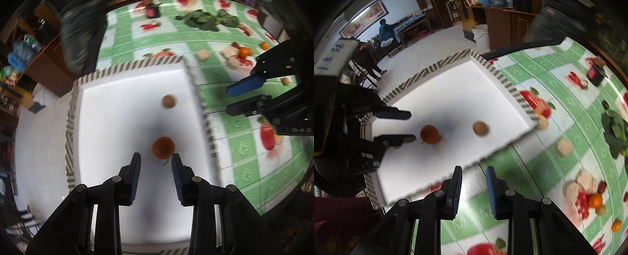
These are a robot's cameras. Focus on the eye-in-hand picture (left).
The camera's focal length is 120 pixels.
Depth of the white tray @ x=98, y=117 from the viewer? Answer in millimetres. The depth is 207 mm.
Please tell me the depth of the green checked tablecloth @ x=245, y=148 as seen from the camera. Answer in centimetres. About 16.7 cm from the camera.
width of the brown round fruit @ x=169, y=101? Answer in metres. roughly 0.022 m
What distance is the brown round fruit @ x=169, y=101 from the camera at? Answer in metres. Its depth is about 0.184 m.
